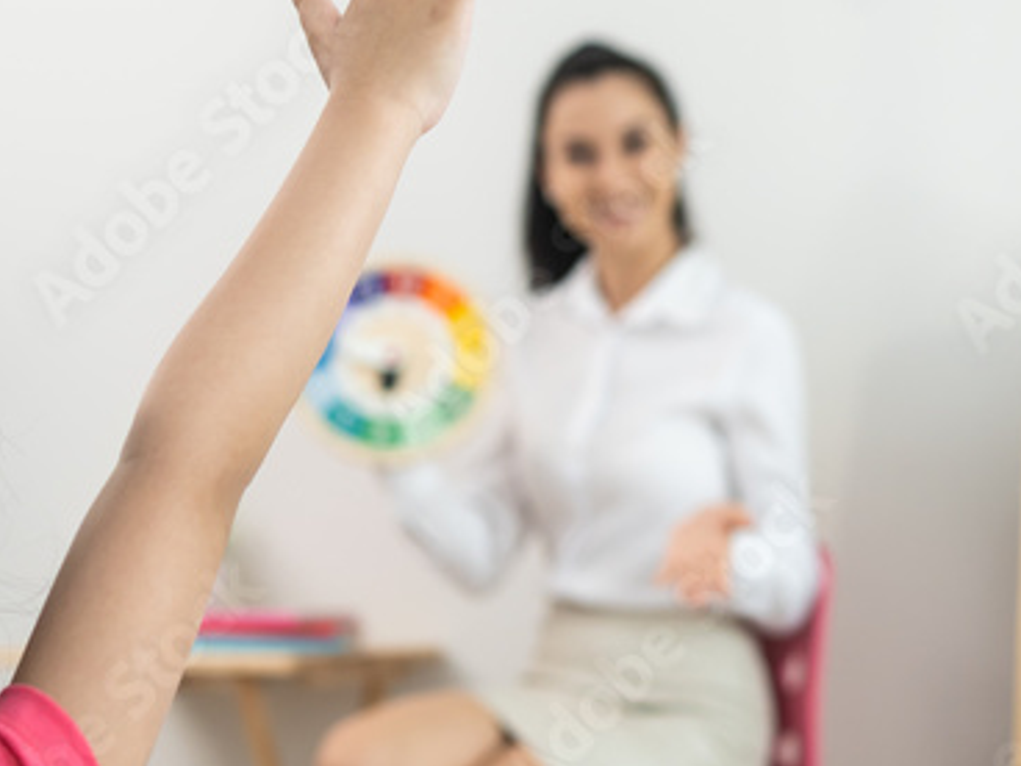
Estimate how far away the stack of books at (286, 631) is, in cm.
352.0
